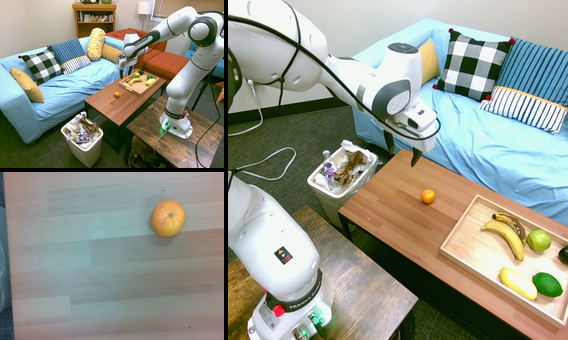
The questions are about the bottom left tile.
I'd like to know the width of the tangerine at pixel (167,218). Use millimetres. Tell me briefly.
Side to side, the width of the tangerine at pixel (167,218) is about 50 millimetres.

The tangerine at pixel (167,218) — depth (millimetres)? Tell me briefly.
The estimated depth of the tangerine at pixel (167,218) from the camera is 393 millimetres.

